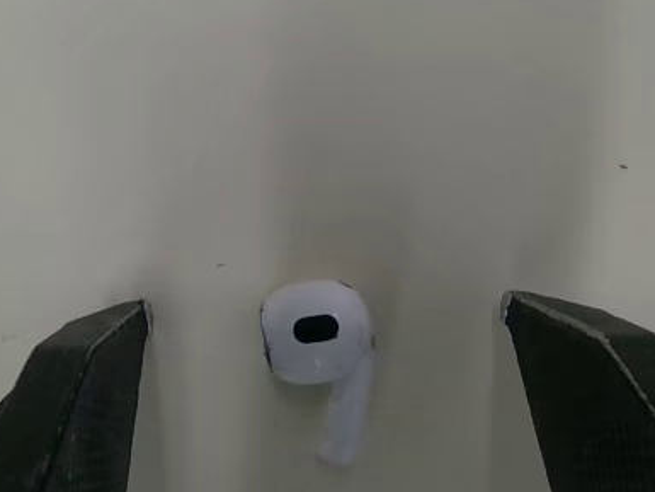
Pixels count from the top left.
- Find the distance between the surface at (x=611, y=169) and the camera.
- 105 millimetres
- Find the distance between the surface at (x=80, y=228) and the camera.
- 96 millimetres
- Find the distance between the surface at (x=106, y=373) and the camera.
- 81 millimetres
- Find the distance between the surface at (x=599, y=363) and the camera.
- 78 millimetres
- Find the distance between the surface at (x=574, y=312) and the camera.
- 89 millimetres
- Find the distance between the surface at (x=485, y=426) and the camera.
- 109 millimetres
